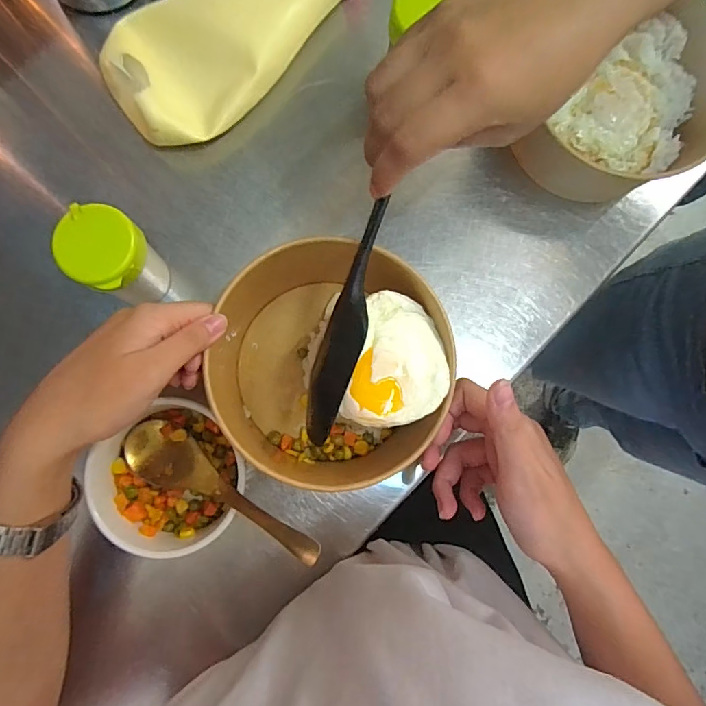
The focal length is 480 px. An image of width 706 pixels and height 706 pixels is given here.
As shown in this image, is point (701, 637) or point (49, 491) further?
point (701, 637)

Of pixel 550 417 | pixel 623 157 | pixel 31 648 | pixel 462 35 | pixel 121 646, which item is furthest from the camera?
pixel 550 417

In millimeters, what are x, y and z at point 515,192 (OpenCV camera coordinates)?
(126, -126, 381)

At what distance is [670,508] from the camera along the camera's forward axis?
50.69 inches

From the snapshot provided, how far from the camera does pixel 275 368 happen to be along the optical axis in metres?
0.346

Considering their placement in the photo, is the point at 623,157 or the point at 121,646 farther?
the point at 121,646

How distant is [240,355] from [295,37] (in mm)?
242

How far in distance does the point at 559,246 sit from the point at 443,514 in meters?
0.229

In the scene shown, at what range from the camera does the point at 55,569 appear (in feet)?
0.828

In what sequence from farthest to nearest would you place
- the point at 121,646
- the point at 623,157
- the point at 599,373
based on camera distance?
1. the point at 599,373
2. the point at 121,646
3. the point at 623,157

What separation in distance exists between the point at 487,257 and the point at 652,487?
122.3 cm

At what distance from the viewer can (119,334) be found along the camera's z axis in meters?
0.236

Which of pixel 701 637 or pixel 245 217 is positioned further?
pixel 701 637

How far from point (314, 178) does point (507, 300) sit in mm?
176

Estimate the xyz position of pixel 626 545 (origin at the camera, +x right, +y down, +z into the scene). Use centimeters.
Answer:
(71.6, 50.8, 128.2)

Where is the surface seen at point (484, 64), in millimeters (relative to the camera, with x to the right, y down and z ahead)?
(57, -127, 214)

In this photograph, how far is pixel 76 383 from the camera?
22.2cm

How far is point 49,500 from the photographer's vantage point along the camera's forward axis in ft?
0.753

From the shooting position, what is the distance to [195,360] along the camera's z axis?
0.888ft

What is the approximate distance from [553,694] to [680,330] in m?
0.446

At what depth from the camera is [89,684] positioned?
33.6 centimetres

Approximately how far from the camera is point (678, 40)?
1.140 ft

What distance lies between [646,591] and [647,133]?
1.347 meters
